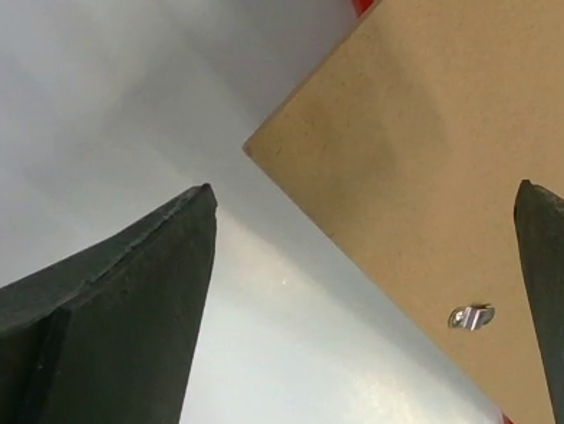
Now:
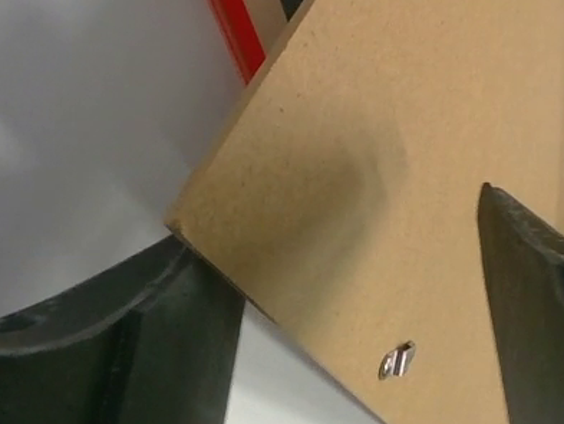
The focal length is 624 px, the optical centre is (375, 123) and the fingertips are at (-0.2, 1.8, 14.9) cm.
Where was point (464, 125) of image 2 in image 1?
[563, 128]
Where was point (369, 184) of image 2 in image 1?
[436, 155]
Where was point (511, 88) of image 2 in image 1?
out of view
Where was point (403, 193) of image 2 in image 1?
[480, 171]
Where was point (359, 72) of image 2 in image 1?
[426, 62]
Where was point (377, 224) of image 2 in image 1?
[447, 192]
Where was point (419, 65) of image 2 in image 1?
[501, 62]
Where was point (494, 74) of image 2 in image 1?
out of view
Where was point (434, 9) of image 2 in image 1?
[520, 22]
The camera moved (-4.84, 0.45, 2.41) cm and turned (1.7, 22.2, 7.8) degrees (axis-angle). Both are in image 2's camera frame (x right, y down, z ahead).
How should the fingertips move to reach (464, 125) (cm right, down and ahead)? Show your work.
In image 1: (563, 128)
Lens distortion: small
Corrected for the turn = (563, 128) rotated by (-1.7, -22.2, -7.8) degrees = (317, 138)
Parallax in x = 317 − 464 = -147 px
Pixels from centre = 317 − 375 = -58 px
Depth = (focal length × move right − pixels from centre × move ahead) / parallax = (624 × (-4.84) − (-58) × 2.41) / (-147) = (-3020.16 − (-139.78)) / (-147) = -2880.38 / (-147) = 19.6 cm
Right of the camera = (x − centre x) × depth / focal length = (464 − 375) × 19.6 / 624 = 2.8 cm
Down from the camera = (y − centre y) × depth / focal length = (125 − 123) × 19.6 / 624 = 0.1 cm
Offset = (right, down, depth) − fingertips = (2.8, 0.1, 19.6) − (-0.2, 1.8, 14.9) = (3.0, -1.7, 4.7) cm
Between the fingers? no
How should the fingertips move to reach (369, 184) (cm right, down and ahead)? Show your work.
In image 1: (436, 155)
Lens distortion: small
Corrected for the turn = (436, 155) rotated by (-1.7, -22.2, -7.8) degrees = (195, 183)
Parallax in x = 195 − 369 = -174 px
Pixels from centre = 195 − 375 = -180 px
Depth = (focal length × move right − pixels from centre × move ahead) / parallax = (624 × (-4.84) − (-180) × 2.41) / (-174) = (-3020.16 − (-433.8)) / (-174) = -2586.36 / (-174) = 14.9 cm
Right of the camera = (x − centre x) × depth / focal length = (369 − 375) × 14.9 / 624 = -0.1 cm
Down from the camera = (y − centre y) × depth / focal length = (184 − 123) × 14.9 / 624 = 1.5 cm
Offset = (right, down, depth) − fingertips = (-0.1, 1.5, 14.9) − (-0.2, 1.8, 14.9) = (0.1, -0.3, 0.0) cm
Between the fingers? yes
